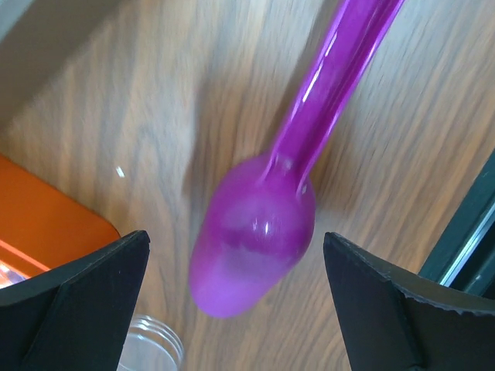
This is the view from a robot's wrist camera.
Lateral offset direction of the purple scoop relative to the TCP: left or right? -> Right.
